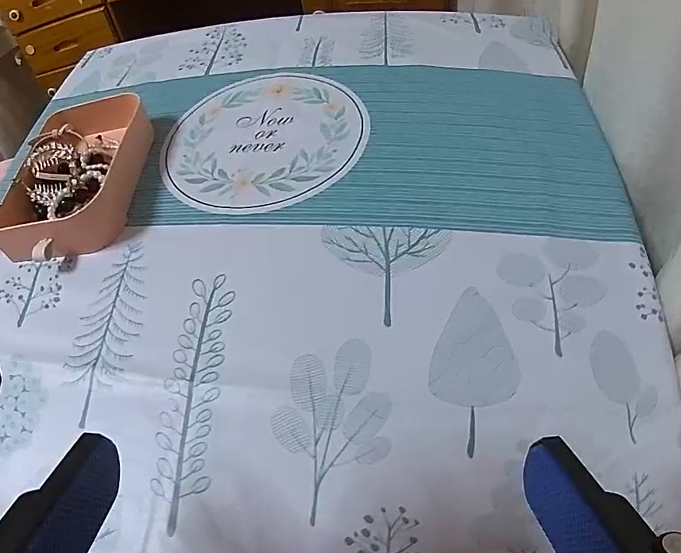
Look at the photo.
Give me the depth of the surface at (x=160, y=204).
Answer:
Roughly 423mm
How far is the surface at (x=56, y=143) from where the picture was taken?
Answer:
Roughly 439mm
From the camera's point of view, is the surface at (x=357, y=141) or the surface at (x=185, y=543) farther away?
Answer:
The surface at (x=357, y=141)
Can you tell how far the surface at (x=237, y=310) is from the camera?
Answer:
Roughly 355mm
